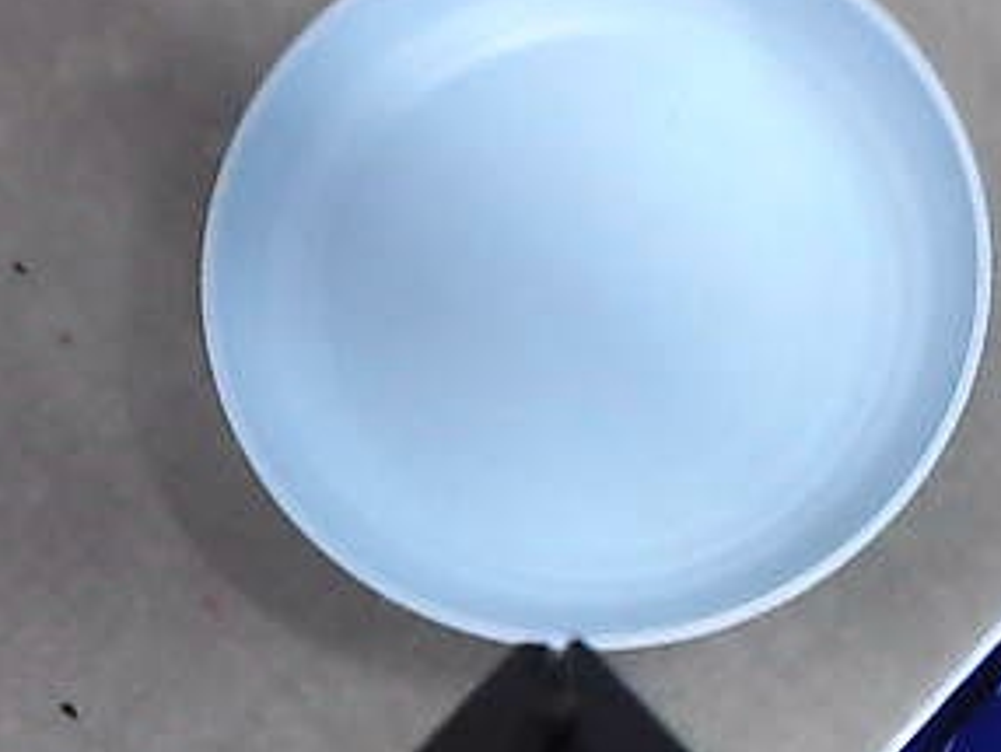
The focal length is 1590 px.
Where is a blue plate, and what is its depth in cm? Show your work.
Location: (600, 232)
Edges: (204, 274), (988, 274)
Apparent span = 988 − 204 = 784 px
True span ≈ 19.7 cm
Distance = focal length × true span ÷ apparent span = 1590 × 19.7 ÷ 784 = 40.0 cm
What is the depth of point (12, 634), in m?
0.407
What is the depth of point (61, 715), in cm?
40.0
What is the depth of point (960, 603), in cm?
38.7
